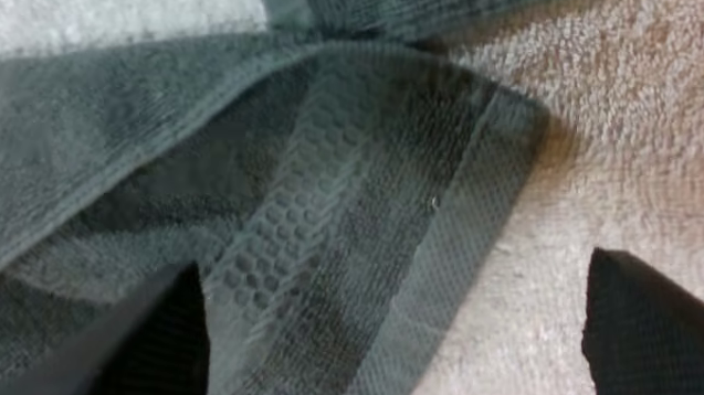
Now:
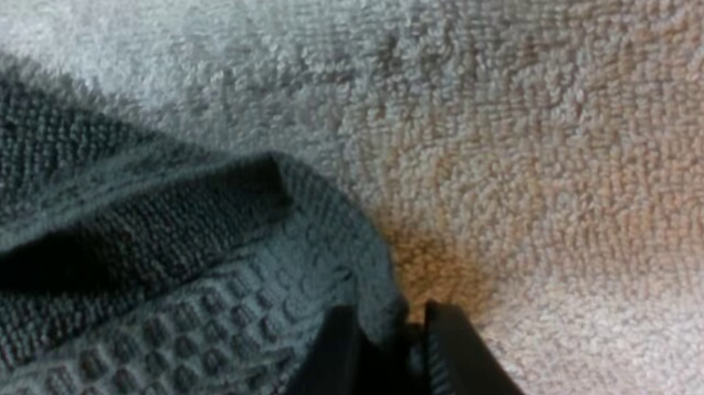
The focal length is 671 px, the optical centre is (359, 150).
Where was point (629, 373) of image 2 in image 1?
out of view
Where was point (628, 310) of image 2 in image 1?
out of view
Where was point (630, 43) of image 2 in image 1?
out of view
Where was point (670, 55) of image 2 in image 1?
out of view
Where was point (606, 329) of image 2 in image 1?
out of view
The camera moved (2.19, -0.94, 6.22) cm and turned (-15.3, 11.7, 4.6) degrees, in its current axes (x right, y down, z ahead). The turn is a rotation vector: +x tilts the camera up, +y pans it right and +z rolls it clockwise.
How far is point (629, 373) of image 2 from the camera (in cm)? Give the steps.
Same point in image 1: out of view, so can't triangulate
Estimated depth ≈ 15.6 cm
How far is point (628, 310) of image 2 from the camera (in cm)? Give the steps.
Same point in image 1: out of view, so can't triangulate
Estimated depth ≈ 14.9 cm
